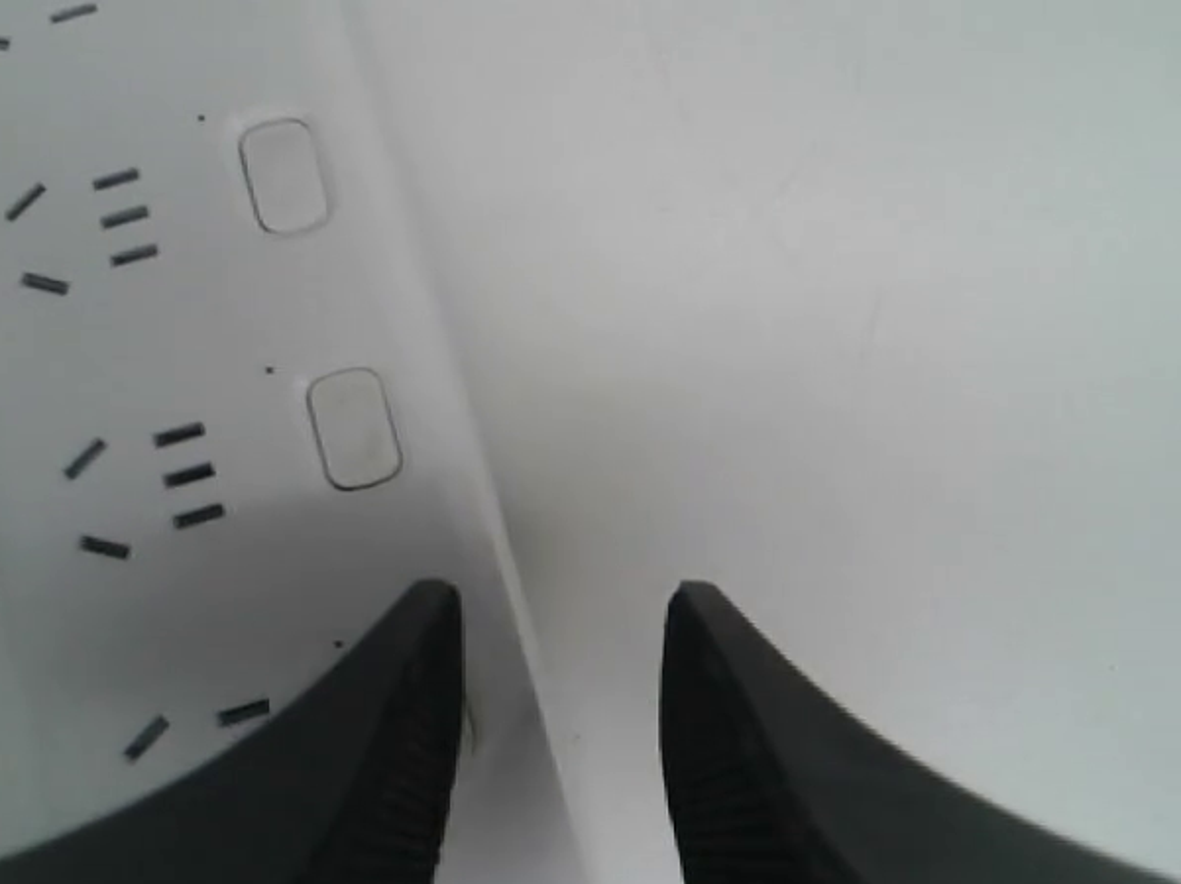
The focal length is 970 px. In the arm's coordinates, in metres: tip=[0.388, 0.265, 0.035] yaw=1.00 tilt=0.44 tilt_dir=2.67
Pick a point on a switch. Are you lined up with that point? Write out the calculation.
Switch: pixel (348, 407)
Where the gripper would land: (566, 651)
Error right in the picture ≈ -0.035 m
Error up in the picture ≈ 0.039 m
Picture right, in the arm's axes = (cos(yaw), sin(yaw)) = (cos(1.00), sin(1.00)) = (0.540, 0.841)
Picture up, in the arm's axes = (-sin(yaw), cos(yaw)) = (-0.841, 0.540)
Move = error right · picture right + error up · picture up = -0.035 · (0.540, 0.841) + 0.039 · (-0.841, 0.540) = (-0.052, -0.008) m
Goal = tip + move = (0.388, 0.265) + (-0.052, -0.008) = (0.336, 0.257) m
Length of the move = √((-0.052)² + (-0.008)²) = 0.053 m
Lined up (within 0.02 m)? 0.053 ≥ 0.02, so no
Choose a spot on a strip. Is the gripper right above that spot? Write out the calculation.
Strip: pixel (77, 462)
Where the gripper would land: (566, 651)
Error right in the picture ≈ -0.073 m
Error up in the picture ≈ 0.029 m
Picture right, in the arm's axes = (cos(yaw), sin(yaw)) = (cos(1.00), sin(1.00)) = (0.540, 0.841)
Picture up, in the arm's axes = (-sin(yaw), cos(yaw)) = (-0.841, 0.540)
Move = error right · picture right + error up · picture up = -0.073 · (0.540, 0.841) + 0.029 · (-0.841, 0.540) = (-0.064, -0.046) m
Goal = tip + move = (0.388, 0.265) + (-0.064, -0.046) = (0.324, 0.219) m
Length of the move = √((-0.064)² + (-0.046)²) = 0.079 m
Lined up (within 0.02 m)? 0.079 ≥ 0.02, so no
